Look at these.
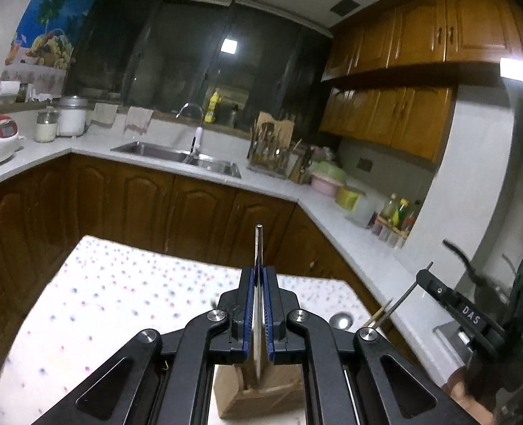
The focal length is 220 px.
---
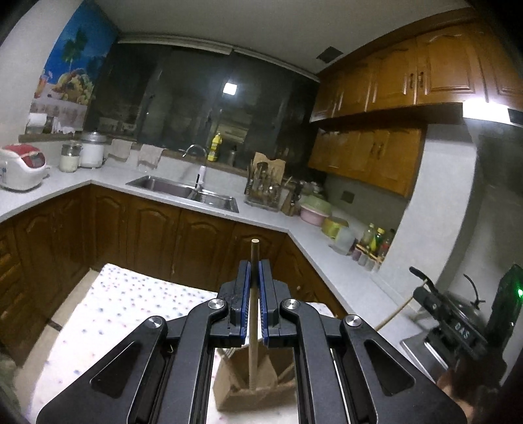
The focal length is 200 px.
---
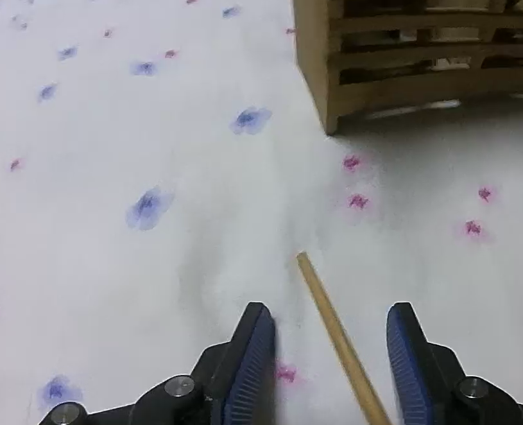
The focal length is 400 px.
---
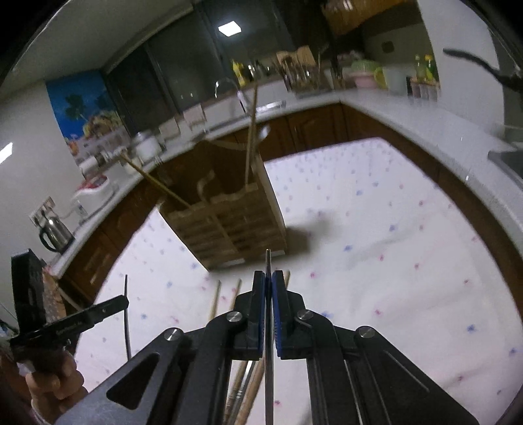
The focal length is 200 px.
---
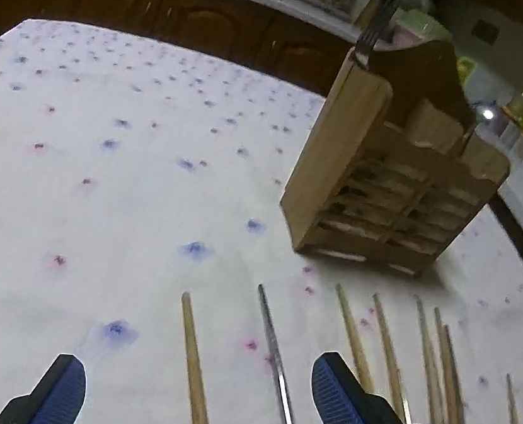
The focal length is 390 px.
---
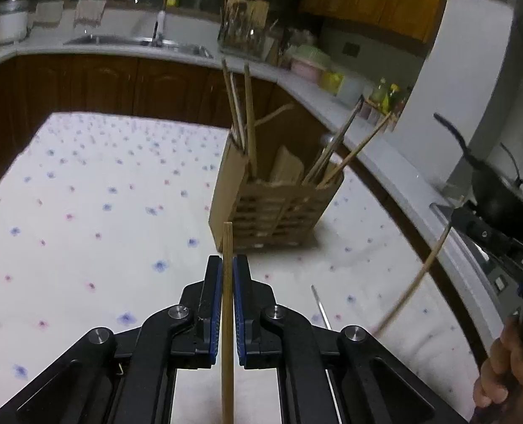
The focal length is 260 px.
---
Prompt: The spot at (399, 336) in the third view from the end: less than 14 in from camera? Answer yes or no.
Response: Yes

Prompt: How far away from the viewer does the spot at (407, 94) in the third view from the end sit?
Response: 25.9 in

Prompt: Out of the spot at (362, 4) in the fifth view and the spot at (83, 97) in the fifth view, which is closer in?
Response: The spot at (83, 97) in the fifth view

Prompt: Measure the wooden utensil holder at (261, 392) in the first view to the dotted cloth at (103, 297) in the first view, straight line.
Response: 13.2 in

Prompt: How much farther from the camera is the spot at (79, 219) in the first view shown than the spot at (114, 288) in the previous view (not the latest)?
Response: 34.8 in

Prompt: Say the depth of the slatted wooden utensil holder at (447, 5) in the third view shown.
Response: 4.6 in

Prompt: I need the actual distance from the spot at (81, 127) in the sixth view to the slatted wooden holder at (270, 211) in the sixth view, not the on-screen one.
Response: 17.1 in

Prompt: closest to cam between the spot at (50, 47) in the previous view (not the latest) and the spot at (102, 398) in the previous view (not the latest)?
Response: The spot at (102, 398) in the previous view (not the latest)

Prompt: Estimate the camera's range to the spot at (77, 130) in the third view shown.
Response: 7.2 in

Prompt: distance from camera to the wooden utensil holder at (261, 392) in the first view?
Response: 7.3 in

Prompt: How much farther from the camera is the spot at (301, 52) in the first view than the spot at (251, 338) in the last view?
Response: 60.2 in

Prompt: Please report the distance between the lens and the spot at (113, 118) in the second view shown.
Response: 60.0 in

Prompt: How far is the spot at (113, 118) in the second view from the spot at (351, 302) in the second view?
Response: 93.6 in

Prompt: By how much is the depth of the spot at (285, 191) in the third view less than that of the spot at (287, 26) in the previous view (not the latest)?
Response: 40.8 in

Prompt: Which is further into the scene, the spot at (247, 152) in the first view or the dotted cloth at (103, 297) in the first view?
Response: The spot at (247, 152) in the first view

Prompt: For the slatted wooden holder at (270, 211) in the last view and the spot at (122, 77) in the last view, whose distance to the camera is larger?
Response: The spot at (122, 77) in the last view

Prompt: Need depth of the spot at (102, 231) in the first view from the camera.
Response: 45.3 in

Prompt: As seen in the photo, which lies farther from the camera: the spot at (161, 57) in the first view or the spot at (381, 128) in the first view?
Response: The spot at (161, 57) in the first view

